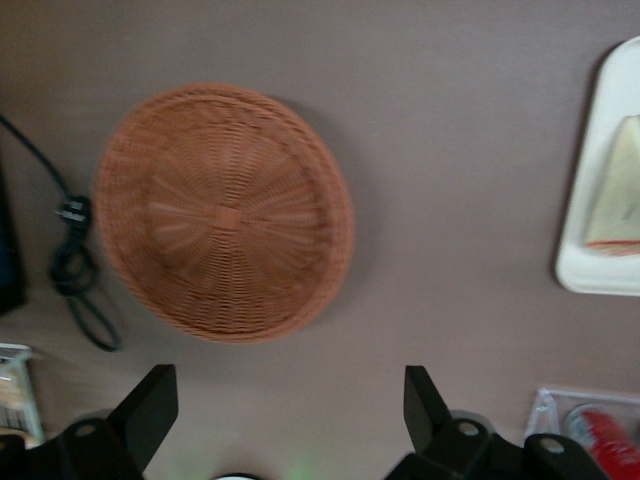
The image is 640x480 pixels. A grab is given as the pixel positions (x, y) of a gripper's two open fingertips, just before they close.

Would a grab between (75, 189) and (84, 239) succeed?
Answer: No

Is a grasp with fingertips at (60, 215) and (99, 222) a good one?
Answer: Yes

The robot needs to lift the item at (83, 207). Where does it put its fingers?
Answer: [[56, 210], [103, 219]]

